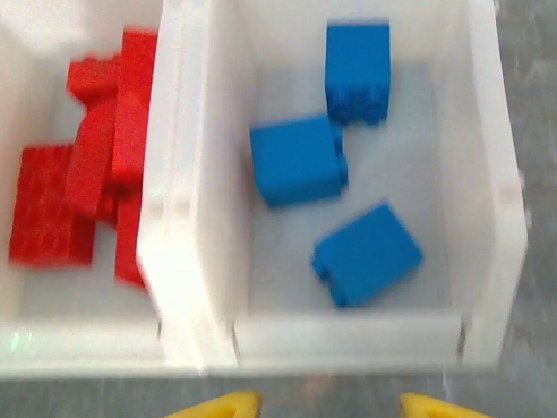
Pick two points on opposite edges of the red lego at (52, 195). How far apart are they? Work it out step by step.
Physical span ≈ 6.3 cm
Opposite edges: (52, 145), (52, 265)
Span in the image = 265 - 145 = 120 px
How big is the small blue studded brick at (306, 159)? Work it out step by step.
Physical span ≈ 4.2 cm
Opposite edges: (254, 168), (342, 153)
Span in the image = sqrt((342 - 254)^2 + (168 - 153)^2) = 89 px
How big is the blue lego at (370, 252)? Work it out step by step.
Physical span ≈ 4.1 cm
Opposite edges: (325, 283), (404, 230)
Span in the image = sqrt((404 - 325)^2 + (283 - 230)^2) = 95 px
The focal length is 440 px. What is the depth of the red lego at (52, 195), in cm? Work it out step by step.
Depth = focal length * physical span / span in the image = 440 * 6.3 / 120 = 23.1 cm
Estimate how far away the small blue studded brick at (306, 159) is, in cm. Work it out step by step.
Depth = focal length * physical span / span in the image = 440 * 4.2 / 89 = 20.8 cm
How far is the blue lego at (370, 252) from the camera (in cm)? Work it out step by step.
Depth = focal length * physical span / span in the image = 440 * 4.1 / 95 = 19.0 cm
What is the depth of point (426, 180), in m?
0.231
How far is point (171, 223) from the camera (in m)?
0.152
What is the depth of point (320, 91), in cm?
24.9
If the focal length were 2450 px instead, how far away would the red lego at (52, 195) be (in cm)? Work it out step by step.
Depth = focal length * physical span / span in the image = 2450 * 6.3 / 120 = 128.6 cm
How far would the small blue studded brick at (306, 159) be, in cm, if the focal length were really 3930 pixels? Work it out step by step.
Depth = focal length * physical span / span in the image = 3930 * 4.2 / 89 = 185.5 cm
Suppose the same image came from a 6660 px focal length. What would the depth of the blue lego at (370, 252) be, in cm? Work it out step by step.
Depth = focal length * physical span / span in the image = 6660 * 4.1 / 95 = 287.4 cm
